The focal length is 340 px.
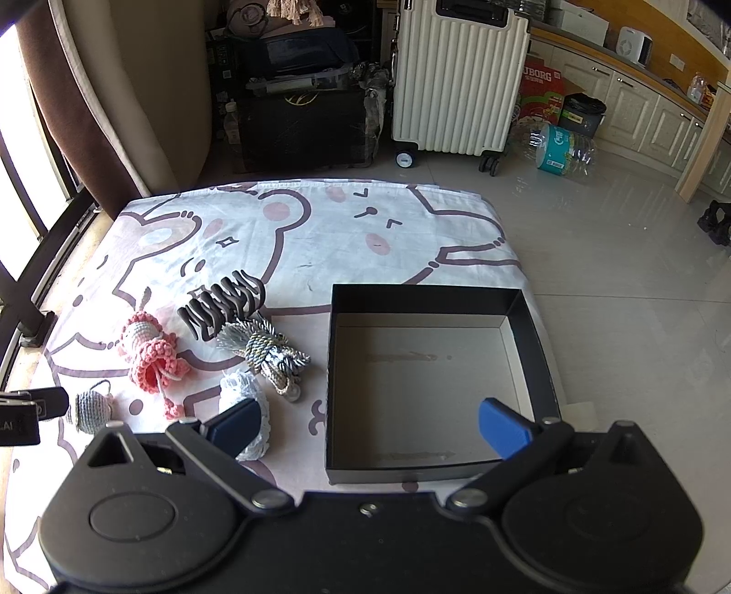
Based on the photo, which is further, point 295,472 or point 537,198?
point 537,198

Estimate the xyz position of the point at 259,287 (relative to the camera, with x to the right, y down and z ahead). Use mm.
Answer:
(-121, -33, 351)

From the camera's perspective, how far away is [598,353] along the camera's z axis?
0.575 meters

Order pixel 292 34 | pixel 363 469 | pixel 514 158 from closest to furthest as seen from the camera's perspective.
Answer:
pixel 363 469, pixel 292 34, pixel 514 158

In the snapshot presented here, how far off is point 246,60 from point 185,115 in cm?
27.2

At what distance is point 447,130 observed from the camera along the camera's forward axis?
0.850m

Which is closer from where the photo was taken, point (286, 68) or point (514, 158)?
point (286, 68)

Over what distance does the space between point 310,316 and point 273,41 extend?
2.706 feet

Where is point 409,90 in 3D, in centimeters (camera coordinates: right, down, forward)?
(9.7, -60.5, 75.6)

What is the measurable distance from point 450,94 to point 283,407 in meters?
0.871

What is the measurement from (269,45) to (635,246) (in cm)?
122.2

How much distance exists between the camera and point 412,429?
311mm

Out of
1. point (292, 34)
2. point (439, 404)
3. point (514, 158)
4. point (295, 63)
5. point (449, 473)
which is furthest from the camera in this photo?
point (514, 158)

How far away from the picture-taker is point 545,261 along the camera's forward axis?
0.724m

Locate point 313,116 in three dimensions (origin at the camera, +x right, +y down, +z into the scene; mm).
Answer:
(-151, -519, 759)

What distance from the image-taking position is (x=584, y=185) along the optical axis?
38.93 inches

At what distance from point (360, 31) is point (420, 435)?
1.367 metres

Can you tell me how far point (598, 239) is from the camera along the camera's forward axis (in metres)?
0.799

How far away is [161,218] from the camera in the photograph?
0.502m

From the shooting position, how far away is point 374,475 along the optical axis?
242mm

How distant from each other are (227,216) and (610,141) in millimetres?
1750

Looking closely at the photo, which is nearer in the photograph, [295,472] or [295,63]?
[295,472]

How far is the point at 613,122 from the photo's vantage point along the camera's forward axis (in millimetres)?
1139
